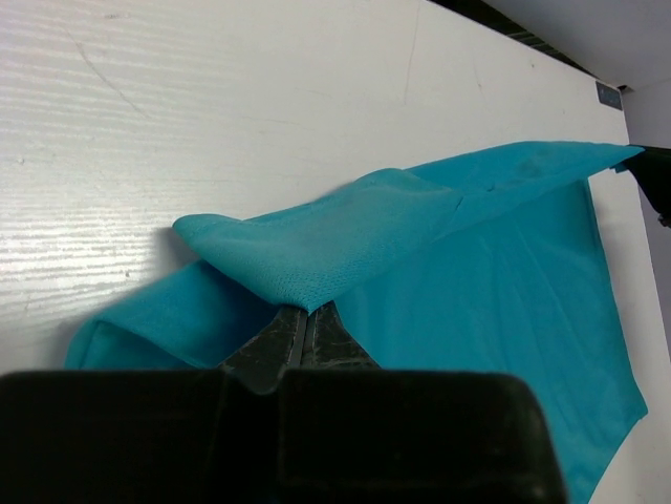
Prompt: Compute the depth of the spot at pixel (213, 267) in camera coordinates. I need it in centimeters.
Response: Roughly 19.6 cm.

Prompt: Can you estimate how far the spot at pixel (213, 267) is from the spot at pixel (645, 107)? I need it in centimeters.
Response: Roughly 82.7 cm.

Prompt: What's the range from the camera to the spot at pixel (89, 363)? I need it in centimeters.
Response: Roughly 16.2 cm.

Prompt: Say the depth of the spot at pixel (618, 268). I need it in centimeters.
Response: Roughly 55.8 cm.

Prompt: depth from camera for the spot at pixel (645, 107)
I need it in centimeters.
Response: Roughly 70.1 cm.

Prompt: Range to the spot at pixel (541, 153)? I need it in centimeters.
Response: Roughly 38.2 cm.

